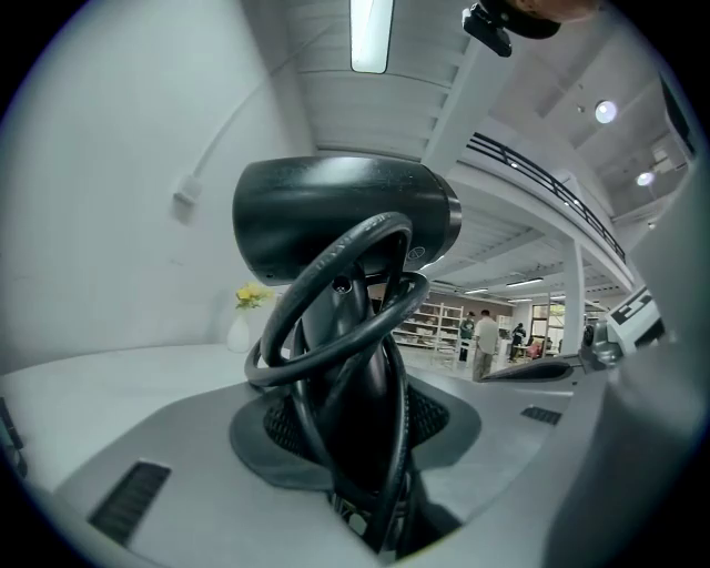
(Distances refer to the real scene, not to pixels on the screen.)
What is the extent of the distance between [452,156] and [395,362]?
1696 mm

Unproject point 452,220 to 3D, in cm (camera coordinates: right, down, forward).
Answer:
(6.4, -4.3, 9.7)

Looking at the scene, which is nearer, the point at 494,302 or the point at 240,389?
the point at 240,389

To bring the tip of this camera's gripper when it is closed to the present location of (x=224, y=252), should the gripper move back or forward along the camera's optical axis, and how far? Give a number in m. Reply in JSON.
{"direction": "forward", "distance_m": 0.598}

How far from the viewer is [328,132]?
128.7cm

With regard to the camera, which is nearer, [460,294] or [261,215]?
[261,215]

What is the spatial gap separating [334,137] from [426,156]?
2.977 ft

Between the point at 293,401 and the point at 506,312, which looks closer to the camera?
the point at 293,401

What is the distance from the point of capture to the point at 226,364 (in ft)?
1.591

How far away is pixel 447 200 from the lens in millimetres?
94

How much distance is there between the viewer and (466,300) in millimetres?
4415

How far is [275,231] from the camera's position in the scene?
79 millimetres

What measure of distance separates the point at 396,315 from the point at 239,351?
0.787 m

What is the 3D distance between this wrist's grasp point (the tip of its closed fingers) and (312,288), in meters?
0.076

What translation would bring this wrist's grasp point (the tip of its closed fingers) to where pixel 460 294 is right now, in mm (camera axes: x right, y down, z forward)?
(3174, 211, 4394)

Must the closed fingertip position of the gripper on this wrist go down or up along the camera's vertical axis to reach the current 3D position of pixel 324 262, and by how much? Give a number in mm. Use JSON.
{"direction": "up", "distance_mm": 62}

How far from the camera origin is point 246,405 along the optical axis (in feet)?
0.178

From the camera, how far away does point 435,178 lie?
0.095 metres

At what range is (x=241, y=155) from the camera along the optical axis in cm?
62.6

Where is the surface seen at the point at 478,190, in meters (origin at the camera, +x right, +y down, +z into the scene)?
(1.274, -0.977, 1.348)

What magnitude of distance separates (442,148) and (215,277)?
1.791 meters

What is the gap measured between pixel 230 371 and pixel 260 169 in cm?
62.8

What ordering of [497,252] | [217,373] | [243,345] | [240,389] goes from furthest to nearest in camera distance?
[497,252] > [243,345] > [217,373] > [240,389]

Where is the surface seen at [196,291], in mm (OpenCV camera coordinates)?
(-681, 24, 573)

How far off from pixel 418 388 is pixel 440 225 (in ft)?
0.313

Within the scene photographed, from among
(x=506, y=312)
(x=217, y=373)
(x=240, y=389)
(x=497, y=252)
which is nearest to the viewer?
(x=240, y=389)

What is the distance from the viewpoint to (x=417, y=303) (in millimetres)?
72
